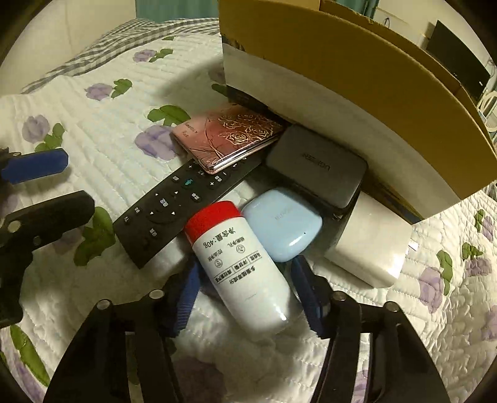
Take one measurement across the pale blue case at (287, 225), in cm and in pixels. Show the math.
True size: about 4.4 cm
Endpoints: (265, 192), (304, 249)
Size in the image = sqrt((304 - 265)^2 + (249 - 192)^2) = 69 px
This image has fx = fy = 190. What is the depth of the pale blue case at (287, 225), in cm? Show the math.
Distance = focal length * true size / size in the image = 190 * 4.4 / 69 = 12.1 cm
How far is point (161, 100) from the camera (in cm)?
16.2
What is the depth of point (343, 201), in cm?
10.6
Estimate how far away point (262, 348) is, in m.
0.087
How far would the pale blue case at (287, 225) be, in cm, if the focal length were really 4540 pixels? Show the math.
Distance = focal length * true size / size in the image = 4540 * 4.4 / 69 = 289.5 cm
